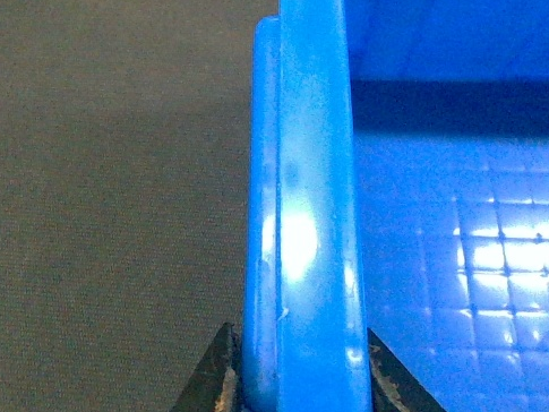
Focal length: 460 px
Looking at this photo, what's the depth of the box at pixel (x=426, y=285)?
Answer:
0.242 m
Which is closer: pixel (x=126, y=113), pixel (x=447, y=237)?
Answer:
pixel (x=447, y=237)
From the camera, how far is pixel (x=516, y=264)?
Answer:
0.249 m
